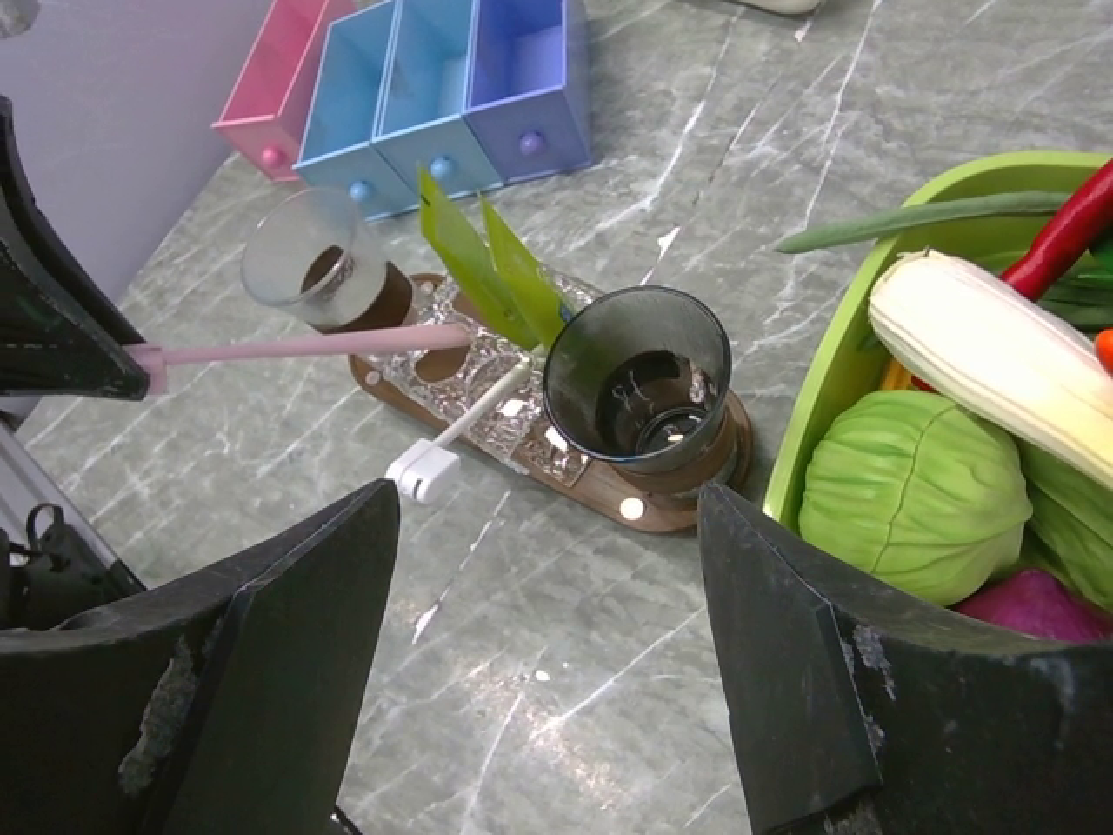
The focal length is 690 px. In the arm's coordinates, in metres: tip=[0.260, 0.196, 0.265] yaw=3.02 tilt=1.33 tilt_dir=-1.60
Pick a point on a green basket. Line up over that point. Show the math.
Green basket: at (847, 366)
Spot straight below the gripper: (735, 638)
Error right in the image ~ 0.076 m
Error up in the image ~ 0.117 m
Image right, in the arm's axes = (cos(yaw), sin(yaw)) = (cos(3.02), sin(3.02)) = (-0.993, 0.121)
Image up, in the arm's axes = (-sin(yaw), cos(yaw)) = (-0.121, -0.993)
Move = error right * image right + error up * image up = 0.076 * (-0.993, 0.121) + 0.117 * (-0.121, -0.993) = (-0.090, -0.107) m
New position = tip + move = (0.260, 0.196) + (-0.090, -0.107) = (0.170, 0.089) m
Length of the move = sqrt((-0.090)**2 + (-0.107)**2) = 0.140 m
Already lined up (within 0.02 m)? 0.140 >= 0.02, so no
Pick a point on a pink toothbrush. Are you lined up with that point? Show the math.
Pink toothbrush: at (419, 338)
Spot straight below the gripper: (735, 638)
Error right in the image ~ -0.115 m
Error up in the image ~ 0.128 m
Image right, in the arm's axes = (cos(yaw), sin(yaw)) = (cos(3.02), sin(3.02)) = (-0.993, 0.121)
Image up, in the arm's axes = (-sin(yaw), cos(yaw)) = (-0.121, -0.993)
Move = error right * image right + error up * image up = -0.115 * (-0.993, 0.121) + 0.128 * (-0.121, -0.993) = (0.099, -0.141) m
New position = tip + move = (0.260, 0.196) + (0.099, -0.141) = (0.359, 0.055) m
Length of the move = sqrt(0.099**2 + (-0.141)**2) = 0.172 m
Lined up (within 0.02 m)? 0.172 >= 0.02, so no
